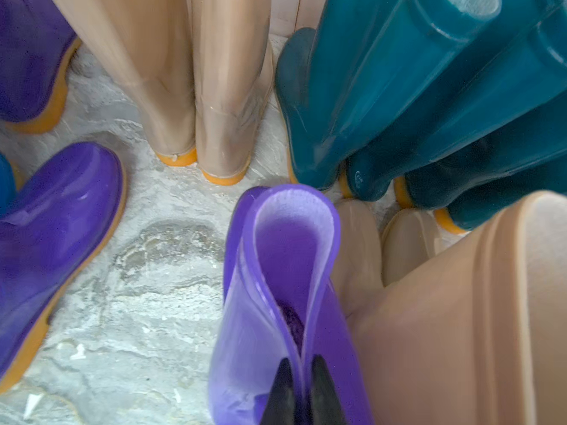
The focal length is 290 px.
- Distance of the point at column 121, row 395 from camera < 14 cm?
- No
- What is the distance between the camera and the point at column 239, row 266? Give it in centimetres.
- Approximately 9.0 cm
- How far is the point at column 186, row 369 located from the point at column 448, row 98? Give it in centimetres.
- Approximately 33.3 cm
